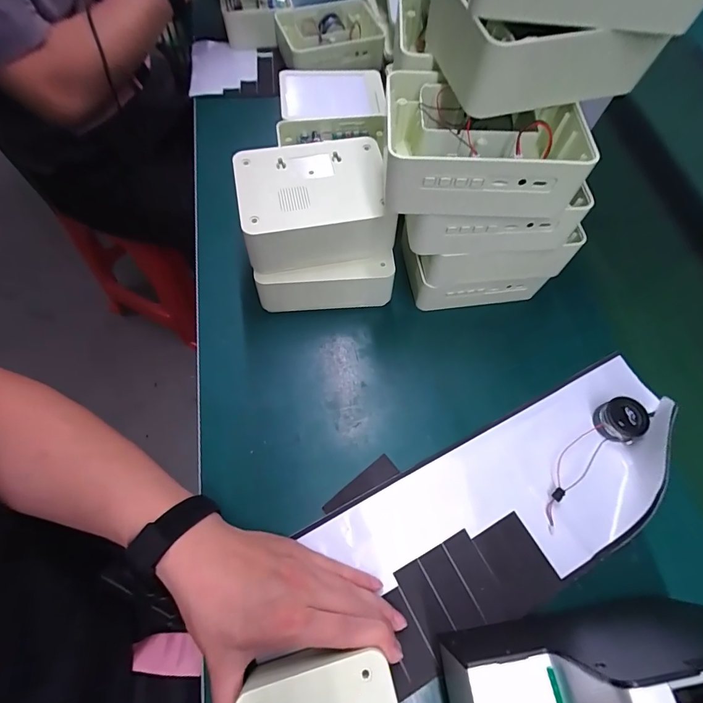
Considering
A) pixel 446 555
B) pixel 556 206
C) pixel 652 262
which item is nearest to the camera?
pixel 556 206

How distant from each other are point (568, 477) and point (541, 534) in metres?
0.06

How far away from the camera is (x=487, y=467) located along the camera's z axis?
14.35 inches

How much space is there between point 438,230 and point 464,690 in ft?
1.10

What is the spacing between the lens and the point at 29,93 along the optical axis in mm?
480

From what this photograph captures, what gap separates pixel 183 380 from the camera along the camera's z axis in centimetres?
121.0

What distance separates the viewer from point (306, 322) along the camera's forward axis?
432 mm

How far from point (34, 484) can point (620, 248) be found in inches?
26.55

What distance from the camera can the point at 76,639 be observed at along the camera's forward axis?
0.35 m

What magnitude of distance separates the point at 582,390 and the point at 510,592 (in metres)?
0.20

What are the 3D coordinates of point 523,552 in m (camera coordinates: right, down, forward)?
(0.147, 0.172, 0.337)

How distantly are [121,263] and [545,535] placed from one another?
1.18 meters

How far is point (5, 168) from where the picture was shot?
42.84 inches

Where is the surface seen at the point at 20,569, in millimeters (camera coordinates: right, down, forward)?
(-276, 182, 328)

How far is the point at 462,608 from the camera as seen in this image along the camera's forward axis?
31.4 centimetres

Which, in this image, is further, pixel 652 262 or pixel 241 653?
pixel 652 262

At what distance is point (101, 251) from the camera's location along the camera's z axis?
1.09 m

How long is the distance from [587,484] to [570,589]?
0.09 m

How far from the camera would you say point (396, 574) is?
1.075 ft

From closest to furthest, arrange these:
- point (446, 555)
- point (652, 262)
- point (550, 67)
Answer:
point (550, 67) → point (446, 555) → point (652, 262)

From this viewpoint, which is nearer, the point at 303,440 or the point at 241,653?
the point at 241,653

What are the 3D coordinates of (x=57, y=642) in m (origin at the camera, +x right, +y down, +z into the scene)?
(-0.252, 0.250, 0.337)
